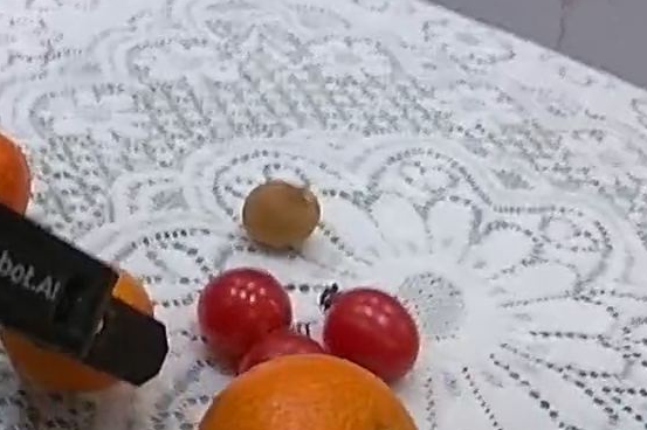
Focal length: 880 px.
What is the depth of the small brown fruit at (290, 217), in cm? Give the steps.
Real size ≈ 2.8 cm
Opposite edges: (243, 206), (317, 224)
Size in the image = √((317 − 243)² + (224 − 206)²) = 76 px
Depth = focal length × real size ÷ size in the image = 880 × 2.8 ÷ 76 = 32.4 cm
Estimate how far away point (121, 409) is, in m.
0.258
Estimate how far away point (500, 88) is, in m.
0.484
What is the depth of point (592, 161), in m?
0.436
